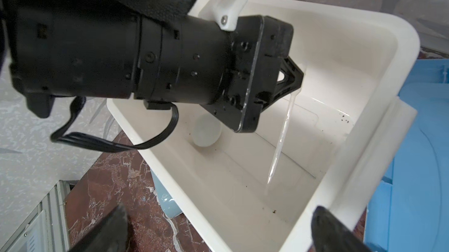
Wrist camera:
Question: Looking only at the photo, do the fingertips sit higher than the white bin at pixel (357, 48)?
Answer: No.

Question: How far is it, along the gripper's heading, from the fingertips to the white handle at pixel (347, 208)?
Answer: It's 1.1 inches.

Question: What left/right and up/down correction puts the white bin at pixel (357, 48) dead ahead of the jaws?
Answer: Adjust 5.7 inches right and 1.3 inches up.

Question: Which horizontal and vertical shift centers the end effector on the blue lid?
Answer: The move is 9.7 inches right and 5.1 inches down.

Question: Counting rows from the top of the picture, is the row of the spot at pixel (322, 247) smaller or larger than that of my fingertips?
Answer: The row number is larger for the spot at pixel (322, 247).

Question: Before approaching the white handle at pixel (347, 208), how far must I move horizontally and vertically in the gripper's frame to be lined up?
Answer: The sideways and vertical offset from the gripper's axis to the white handle at pixel (347, 208) is 3.5 inches right and 1.4 inches down.

